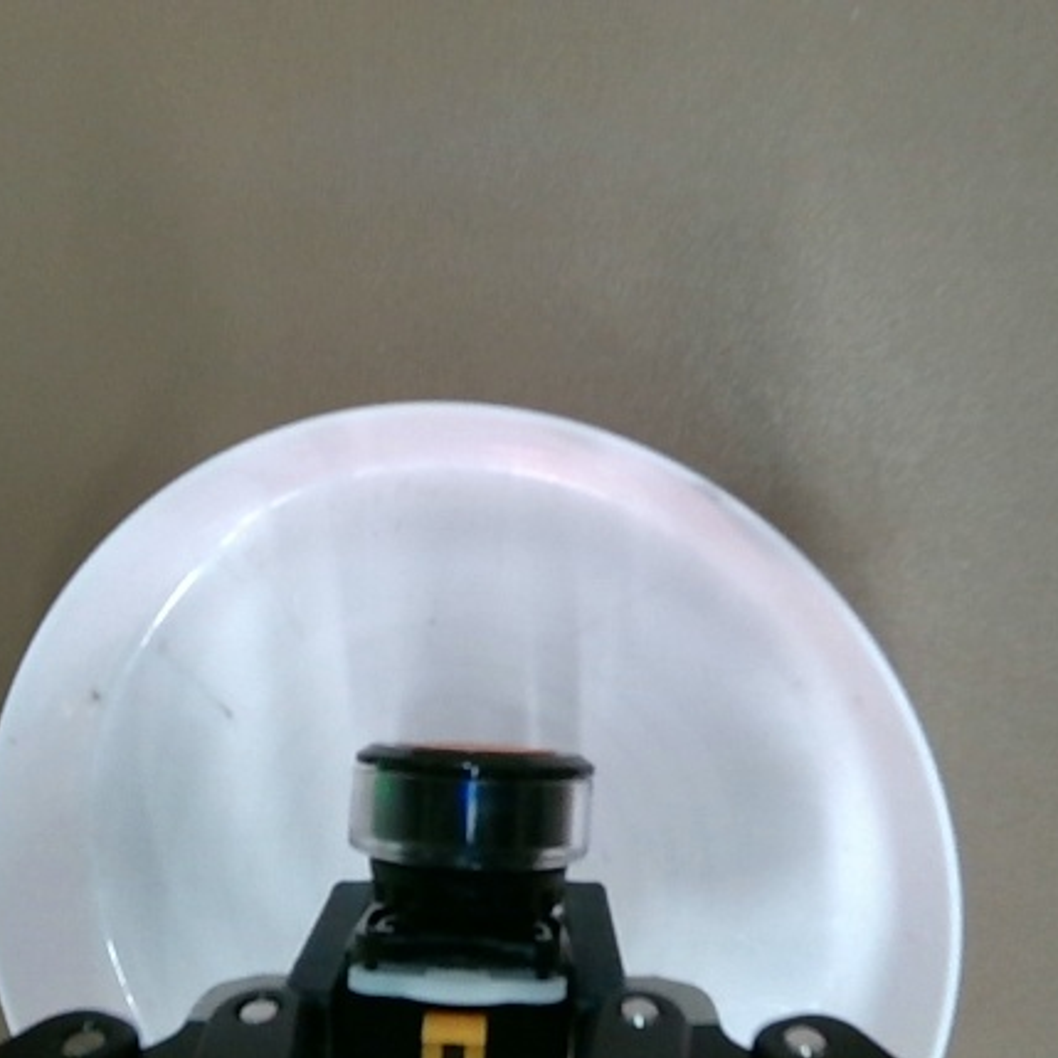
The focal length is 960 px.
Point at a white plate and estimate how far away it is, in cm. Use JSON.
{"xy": [415, 568], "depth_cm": 18.4}
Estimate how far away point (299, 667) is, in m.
0.190
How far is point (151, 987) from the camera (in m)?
0.199
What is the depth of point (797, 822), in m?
0.177
